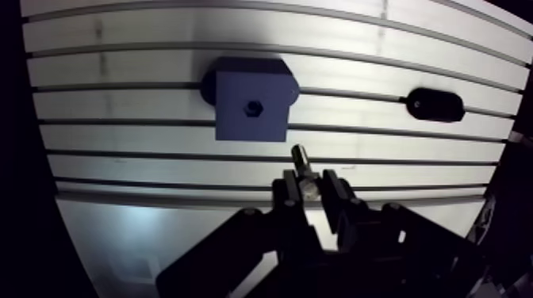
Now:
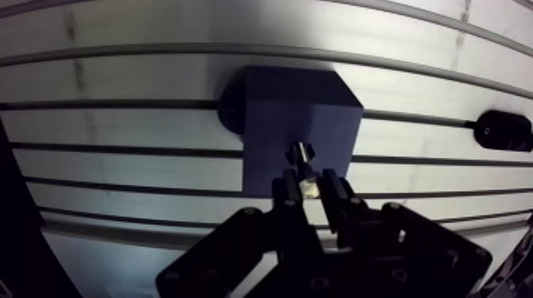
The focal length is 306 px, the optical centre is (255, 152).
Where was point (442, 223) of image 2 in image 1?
[394, 191]
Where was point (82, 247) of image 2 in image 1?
[89, 212]
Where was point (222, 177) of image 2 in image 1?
[202, 143]
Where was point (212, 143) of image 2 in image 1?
[197, 114]
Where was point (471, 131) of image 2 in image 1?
[404, 105]
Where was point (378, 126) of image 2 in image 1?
[321, 100]
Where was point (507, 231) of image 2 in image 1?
[461, 202]
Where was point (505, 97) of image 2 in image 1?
[432, 76]
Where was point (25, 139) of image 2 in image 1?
[52, 115]
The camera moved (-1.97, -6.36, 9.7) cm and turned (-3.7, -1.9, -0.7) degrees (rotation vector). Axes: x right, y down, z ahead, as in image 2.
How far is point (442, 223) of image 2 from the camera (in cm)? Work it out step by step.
Match in image 1: (394, 191)
Lens distortion: too large to triangulate
Depth ~ 36.2 cm
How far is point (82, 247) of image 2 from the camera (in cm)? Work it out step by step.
Match in image 1: (89, 212)
Lens distortion: too large to triangulate
Depth ~ 34.8 cm
